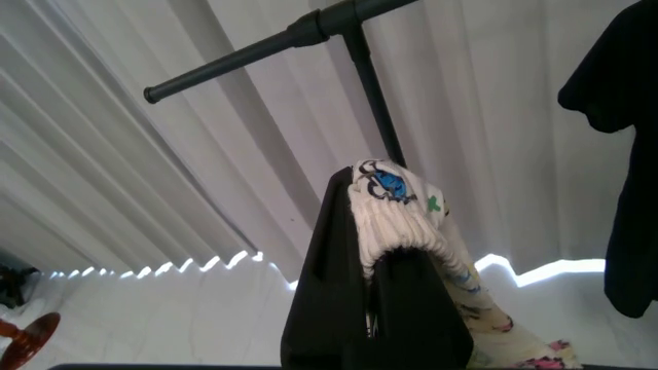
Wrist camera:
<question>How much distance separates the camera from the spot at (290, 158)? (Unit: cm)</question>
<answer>approx. 113.2 cm</answer>
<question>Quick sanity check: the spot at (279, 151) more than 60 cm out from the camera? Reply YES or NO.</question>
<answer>YES</answer>
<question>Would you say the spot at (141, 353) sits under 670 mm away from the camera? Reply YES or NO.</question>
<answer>NO</answer>
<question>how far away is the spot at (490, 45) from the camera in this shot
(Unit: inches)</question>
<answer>approx. 29.9 in</answer>
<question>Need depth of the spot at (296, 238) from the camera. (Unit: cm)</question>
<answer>approx. 140.0 cm</answer>
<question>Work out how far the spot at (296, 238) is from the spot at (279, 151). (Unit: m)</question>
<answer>approx. 0.443 m</answer>
